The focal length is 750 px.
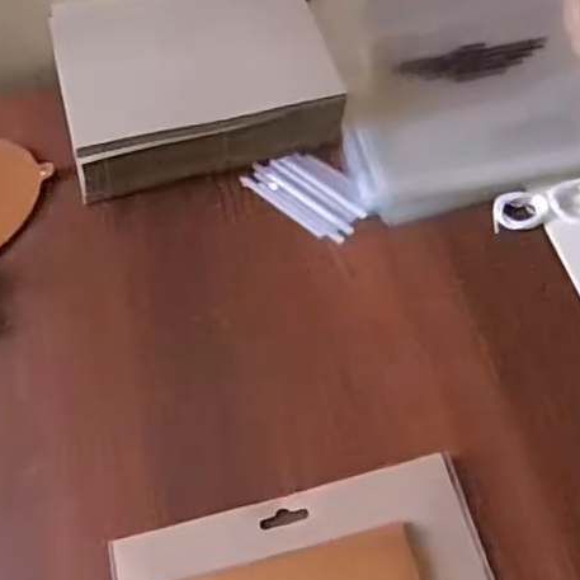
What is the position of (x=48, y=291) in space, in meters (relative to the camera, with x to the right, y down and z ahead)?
(-0.164, 0.001, 0.512)

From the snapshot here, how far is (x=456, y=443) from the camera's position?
44.5 cm

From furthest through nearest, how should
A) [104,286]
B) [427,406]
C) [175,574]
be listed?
1. [104,286]
2. [427,406]
3. [175,574]

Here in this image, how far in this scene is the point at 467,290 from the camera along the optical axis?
504mm

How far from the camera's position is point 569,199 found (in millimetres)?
531

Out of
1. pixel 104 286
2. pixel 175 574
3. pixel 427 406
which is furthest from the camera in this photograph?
pixel 104 286

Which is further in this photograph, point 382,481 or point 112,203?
point 112,203

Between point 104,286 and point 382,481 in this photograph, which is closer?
point 382,481

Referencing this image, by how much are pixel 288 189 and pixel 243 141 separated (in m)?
0.051

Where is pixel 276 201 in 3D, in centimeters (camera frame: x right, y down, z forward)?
(-1.0, -6.3, 54.6)

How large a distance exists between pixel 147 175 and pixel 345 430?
0.237 m

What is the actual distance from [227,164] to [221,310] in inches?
4.76

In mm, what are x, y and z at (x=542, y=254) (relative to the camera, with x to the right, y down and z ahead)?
(171, -24, 514)

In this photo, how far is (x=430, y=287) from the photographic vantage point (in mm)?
507

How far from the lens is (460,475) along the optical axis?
1.388ft

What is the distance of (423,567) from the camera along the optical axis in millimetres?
393

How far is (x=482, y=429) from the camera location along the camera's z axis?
1.470 feet

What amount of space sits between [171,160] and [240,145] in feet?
0.168

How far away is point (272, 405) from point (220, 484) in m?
0.059

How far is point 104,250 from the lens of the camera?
20.89 inches

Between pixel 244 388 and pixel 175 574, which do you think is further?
pixel 244 388

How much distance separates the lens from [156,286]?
513 millimetres
